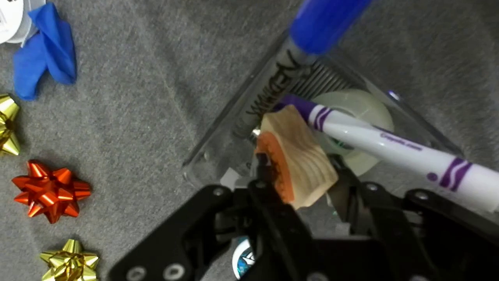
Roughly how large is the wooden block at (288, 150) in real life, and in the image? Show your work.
Actual span ≈ 4.8 cm
Edge pixels: (266, 113), (317, 199)
Span in the image = √((317 − 266)² + (199 − 113)²) = 100 px
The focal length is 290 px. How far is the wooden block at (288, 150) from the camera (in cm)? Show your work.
Depth = focal length × actual span / span in the image = 290 × 4.8 / 100 = 13.9 cm
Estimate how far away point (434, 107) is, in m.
0.189
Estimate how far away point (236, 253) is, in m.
0.256
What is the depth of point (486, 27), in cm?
16.7
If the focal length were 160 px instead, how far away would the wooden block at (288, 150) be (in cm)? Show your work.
Depth = focal length × actual span / span in the image = 160 × 4.8 / 100 = 7.7 cm
